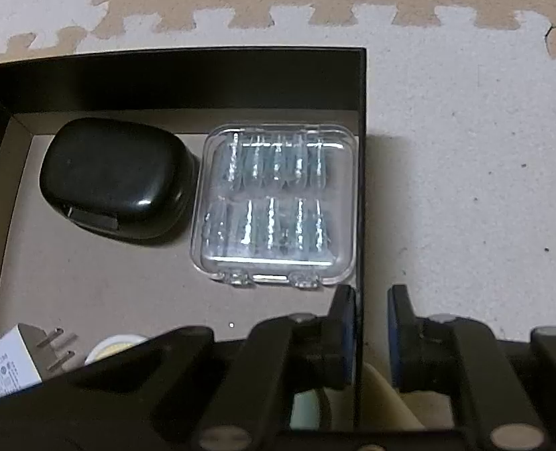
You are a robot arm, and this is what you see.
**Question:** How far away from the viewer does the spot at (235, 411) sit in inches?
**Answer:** 2.6 inches

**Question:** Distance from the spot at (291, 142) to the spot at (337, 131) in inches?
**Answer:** 0.8 inches

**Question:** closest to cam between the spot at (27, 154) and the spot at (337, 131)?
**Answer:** The spot at (337, 131)

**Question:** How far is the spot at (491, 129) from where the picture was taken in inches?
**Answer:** 9.0 inches

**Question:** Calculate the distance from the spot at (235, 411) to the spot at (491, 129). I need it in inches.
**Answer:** 8.3 inches

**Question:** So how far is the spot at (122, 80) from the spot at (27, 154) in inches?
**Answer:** 3.8 inches

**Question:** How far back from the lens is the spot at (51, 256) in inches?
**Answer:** 9.5 inches

